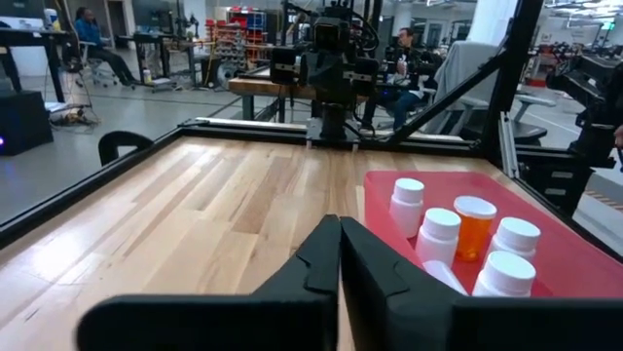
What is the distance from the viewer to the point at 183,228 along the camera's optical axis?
41.2 cm

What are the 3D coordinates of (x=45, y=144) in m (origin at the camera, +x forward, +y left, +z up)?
(3.011, 2.590, 0.324)

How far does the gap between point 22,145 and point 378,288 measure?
12.537 feet

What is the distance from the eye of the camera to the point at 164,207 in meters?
0.458

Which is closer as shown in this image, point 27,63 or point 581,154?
point 581,154

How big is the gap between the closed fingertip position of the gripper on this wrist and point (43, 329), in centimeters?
30.4

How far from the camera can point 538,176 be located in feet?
2.404

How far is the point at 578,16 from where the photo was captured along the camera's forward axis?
11.716 ft

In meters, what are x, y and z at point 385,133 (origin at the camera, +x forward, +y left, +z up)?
(0.790, -0.181, 0.113)

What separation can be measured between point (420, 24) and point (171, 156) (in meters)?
4.049

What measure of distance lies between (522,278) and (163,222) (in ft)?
1.336

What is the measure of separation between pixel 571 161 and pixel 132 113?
167.78 inches

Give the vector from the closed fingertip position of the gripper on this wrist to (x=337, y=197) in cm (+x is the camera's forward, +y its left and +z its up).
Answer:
(41.1, -2.9, -1.2)

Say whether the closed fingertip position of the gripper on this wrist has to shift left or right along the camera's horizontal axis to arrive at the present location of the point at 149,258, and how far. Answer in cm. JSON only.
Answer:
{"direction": "left", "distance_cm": 19.5}

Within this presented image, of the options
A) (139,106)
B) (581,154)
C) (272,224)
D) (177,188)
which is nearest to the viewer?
(272,224)

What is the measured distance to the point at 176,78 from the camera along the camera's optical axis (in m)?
4.967

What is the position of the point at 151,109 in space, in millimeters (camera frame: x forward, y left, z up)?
(4028, 2083, 881)

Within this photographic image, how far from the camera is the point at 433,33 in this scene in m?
3.892

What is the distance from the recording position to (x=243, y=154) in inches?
26.45

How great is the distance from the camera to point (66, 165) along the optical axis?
8.670 ft

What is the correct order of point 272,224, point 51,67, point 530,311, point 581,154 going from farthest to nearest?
1. point 51,67
2. point 581,154
3. point 272,224
4. point 530,311

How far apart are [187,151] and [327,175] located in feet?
1.008

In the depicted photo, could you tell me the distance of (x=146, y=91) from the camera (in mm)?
5063

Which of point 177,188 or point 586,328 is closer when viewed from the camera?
point 586,328

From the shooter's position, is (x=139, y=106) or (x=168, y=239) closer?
(x=168, y=239)

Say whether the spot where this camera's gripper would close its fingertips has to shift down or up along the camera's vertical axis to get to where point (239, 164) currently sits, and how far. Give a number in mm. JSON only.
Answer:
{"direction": "up", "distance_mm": 47}

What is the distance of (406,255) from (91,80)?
596.5cm
